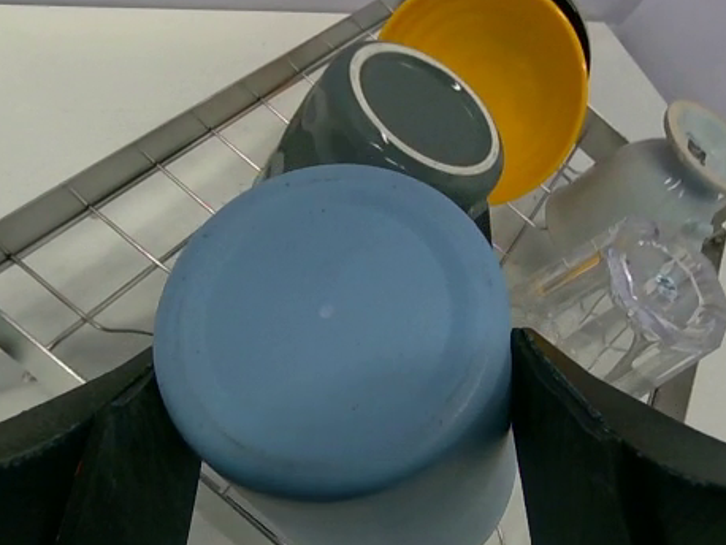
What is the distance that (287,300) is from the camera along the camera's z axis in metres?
0.109

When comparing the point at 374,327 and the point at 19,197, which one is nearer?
the point at 374,327

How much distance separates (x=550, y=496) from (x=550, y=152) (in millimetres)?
262

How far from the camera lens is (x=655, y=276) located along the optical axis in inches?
10.22

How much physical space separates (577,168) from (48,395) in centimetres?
41.0

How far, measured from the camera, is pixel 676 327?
251 millimetres

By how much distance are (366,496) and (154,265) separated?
0.239 meters

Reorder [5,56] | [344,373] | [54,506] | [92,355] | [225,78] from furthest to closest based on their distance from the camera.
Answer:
1. [225,78]
2. [5,56]
3. [92,355]
4. [344,373]
5. [54,506]

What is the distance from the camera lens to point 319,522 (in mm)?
108

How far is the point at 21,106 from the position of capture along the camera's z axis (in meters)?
0.329

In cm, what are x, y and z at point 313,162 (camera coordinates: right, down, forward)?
(-1.9, -4.3, 24.1)

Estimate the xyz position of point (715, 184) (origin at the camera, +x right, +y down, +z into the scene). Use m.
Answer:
(0.182, -0.045, 0.309)

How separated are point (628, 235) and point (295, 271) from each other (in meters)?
0.199

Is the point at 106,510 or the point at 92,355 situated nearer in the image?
the point at 106,510

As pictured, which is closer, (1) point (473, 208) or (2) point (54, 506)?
(2) point (54, 506)

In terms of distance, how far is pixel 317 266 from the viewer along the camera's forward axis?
0.111m

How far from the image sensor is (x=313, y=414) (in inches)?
3.93

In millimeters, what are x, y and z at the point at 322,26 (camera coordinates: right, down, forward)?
(-31, -192, 480)

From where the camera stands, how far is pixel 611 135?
442mm

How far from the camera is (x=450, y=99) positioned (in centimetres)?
26.4

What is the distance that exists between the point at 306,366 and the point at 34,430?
40 mm

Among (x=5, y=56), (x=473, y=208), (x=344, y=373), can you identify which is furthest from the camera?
(x=5, y=56)

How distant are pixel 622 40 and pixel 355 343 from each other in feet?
2.495
